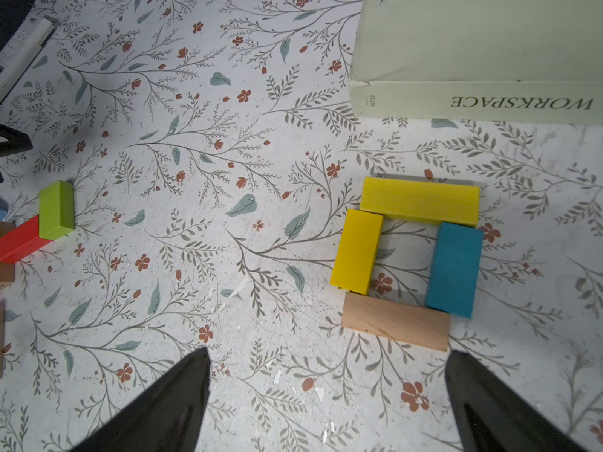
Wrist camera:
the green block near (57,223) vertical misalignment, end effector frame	1.6 inches down
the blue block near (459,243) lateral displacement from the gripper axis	3.7 inches to the right
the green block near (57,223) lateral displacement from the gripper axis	12.3 inches to the left
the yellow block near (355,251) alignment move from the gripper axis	0.7 inches to the right, 0.9 inches down
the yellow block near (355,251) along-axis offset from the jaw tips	4.3 inches
